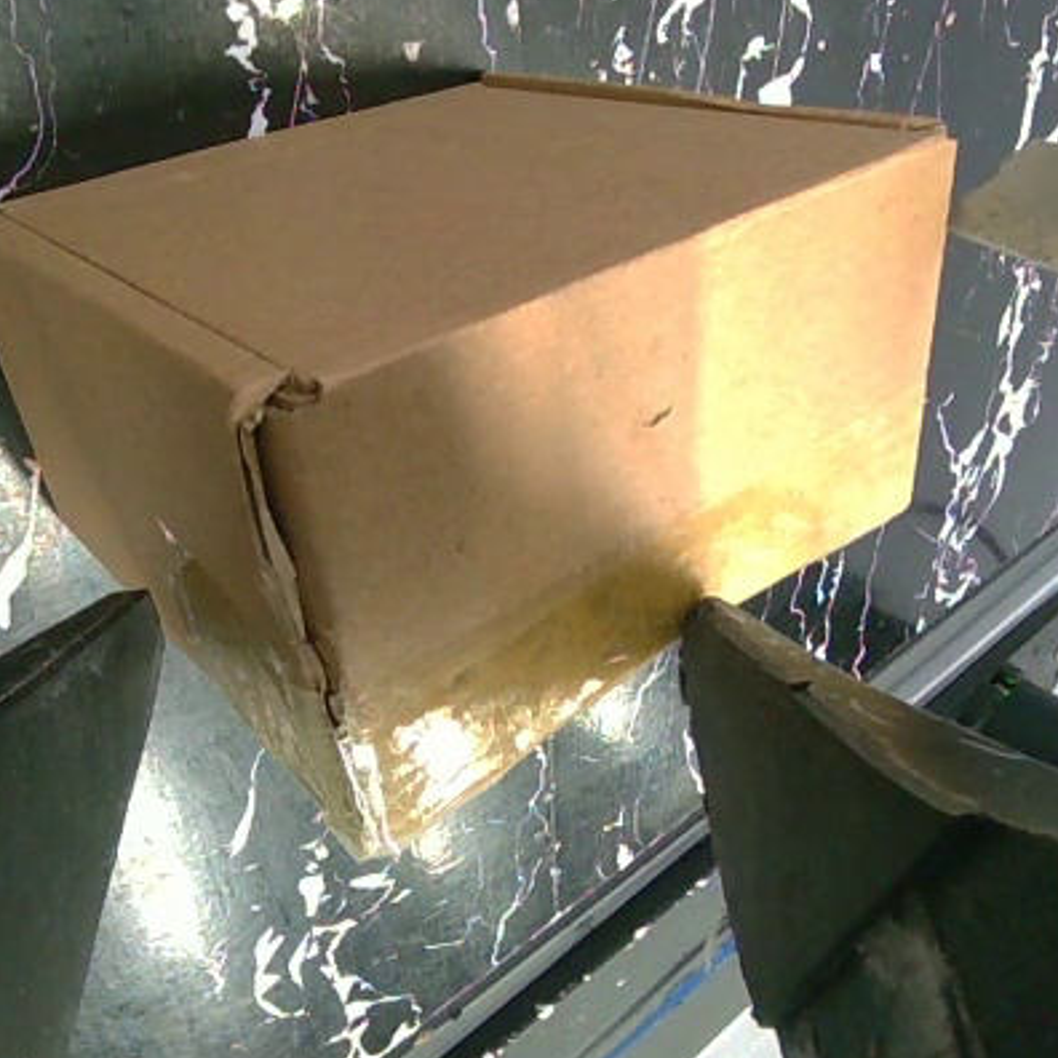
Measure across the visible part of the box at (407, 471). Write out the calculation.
True span ≈ 13.2 cm
Opposite edges: (98, 552), (928, 337)
Span in the image = √((928 − 98)² + (552 − 337)²) = 857 px
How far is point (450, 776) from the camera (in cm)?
12.4
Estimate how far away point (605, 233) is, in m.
0.12
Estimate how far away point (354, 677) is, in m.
0.11
